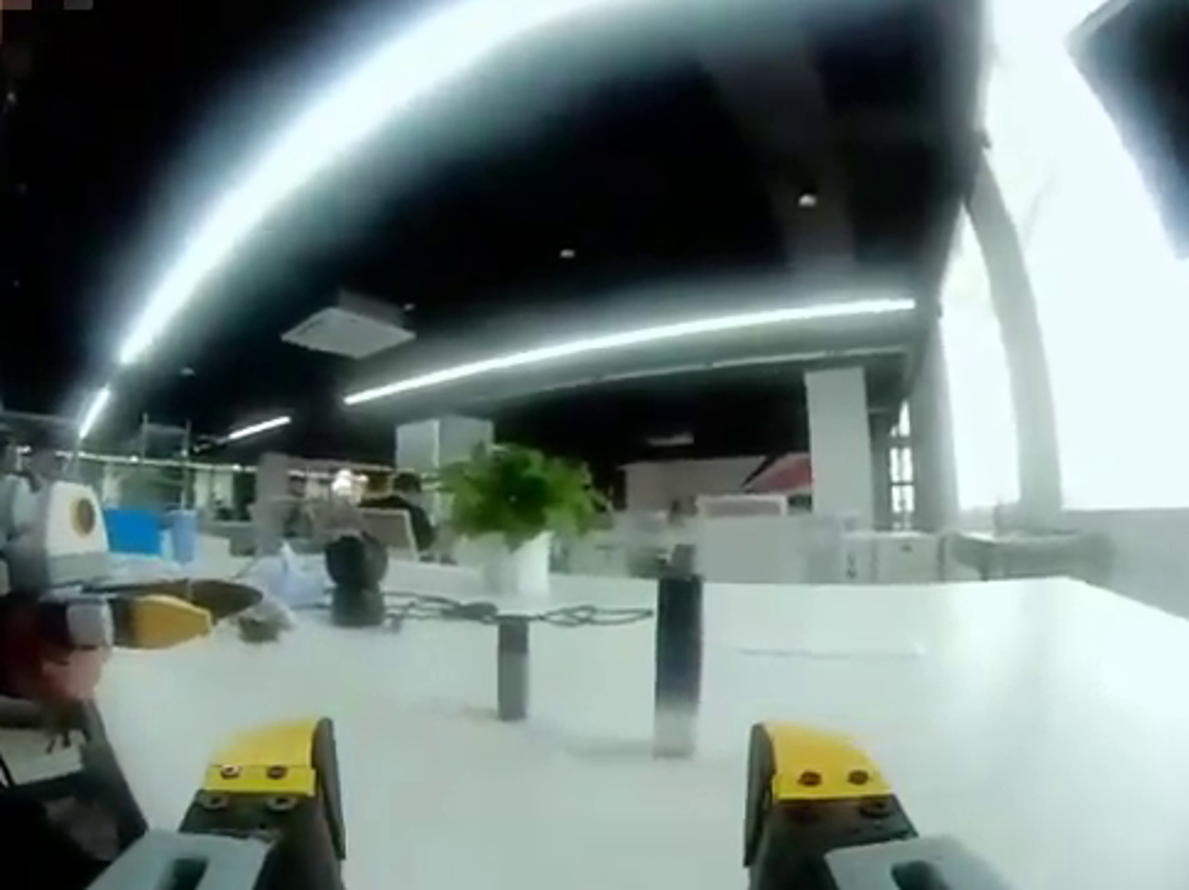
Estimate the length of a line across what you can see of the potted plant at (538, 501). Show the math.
Physical span: about 27.8 cm
Opposite edges: (473, 543), (587, 471)
Span in the image = sqrt((587 - 473)^2 + (543 - 471)^2) = 135 px
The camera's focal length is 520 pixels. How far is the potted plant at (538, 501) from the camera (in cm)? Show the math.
Distance = focal length * physical span / span in the image = 520 * 27.8 / 135 = 107.1 cm
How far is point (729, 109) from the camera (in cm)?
184.8
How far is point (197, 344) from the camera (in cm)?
387.9
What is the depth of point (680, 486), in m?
5.038
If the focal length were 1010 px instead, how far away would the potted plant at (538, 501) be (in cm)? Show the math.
Distance = focal length * physical span / span in the image = 1010 * 27.8 / 135 = 208.0 cm
